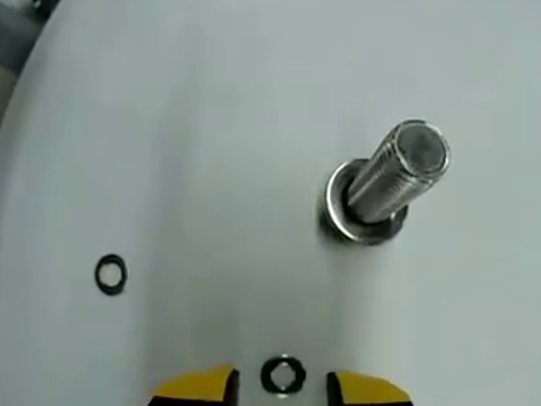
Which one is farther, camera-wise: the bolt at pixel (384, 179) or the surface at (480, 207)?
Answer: My answer is the surface at (480, 207).
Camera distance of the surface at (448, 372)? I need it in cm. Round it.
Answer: Somewhere near 12cm.
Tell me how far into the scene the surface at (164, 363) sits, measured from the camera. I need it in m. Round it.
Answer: Its depth is about 0.12m.
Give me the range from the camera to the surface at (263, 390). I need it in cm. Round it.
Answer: It's roughly 12cm from the lens.
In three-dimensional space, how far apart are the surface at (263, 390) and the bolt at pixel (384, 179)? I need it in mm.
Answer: Around 97mm, point to point.
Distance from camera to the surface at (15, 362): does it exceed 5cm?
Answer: yes
